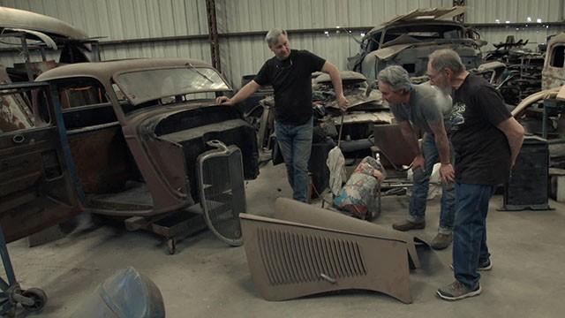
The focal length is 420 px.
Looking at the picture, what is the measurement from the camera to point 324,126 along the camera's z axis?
515 cm

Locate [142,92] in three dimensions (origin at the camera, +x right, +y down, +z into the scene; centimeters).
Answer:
(-134, -64, 400)

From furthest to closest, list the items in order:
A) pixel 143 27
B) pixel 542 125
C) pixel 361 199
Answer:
pixel 143 27 > pixel 542 125 > pixel 361 199

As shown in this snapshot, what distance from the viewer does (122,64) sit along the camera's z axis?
418 centimetres

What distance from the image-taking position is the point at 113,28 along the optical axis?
36.1 feet

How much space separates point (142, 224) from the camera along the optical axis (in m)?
3.82

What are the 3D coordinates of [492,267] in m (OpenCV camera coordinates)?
(1.61, 0.83, 3.19)

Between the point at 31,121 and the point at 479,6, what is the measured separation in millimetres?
11891

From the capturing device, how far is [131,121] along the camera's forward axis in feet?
12.3

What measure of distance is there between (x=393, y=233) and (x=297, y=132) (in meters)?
1.65

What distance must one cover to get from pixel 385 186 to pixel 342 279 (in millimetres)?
2335

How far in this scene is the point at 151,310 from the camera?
1148 millimetres

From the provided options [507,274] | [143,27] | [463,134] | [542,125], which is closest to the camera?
[463,134]

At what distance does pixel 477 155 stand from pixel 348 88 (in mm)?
4311

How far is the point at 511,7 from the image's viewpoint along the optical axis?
11.9 m

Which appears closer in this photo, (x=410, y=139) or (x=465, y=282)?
(x=465, y=282)

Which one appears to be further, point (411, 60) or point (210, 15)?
point (210, 15)

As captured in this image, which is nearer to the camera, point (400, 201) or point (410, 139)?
point (410, 139)

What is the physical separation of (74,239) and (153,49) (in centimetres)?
800

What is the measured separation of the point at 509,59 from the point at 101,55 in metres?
10.6

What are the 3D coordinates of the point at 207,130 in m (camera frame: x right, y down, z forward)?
(-0.70, -0.27, 3.91)

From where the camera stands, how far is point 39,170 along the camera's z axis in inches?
125

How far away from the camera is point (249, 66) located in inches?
461
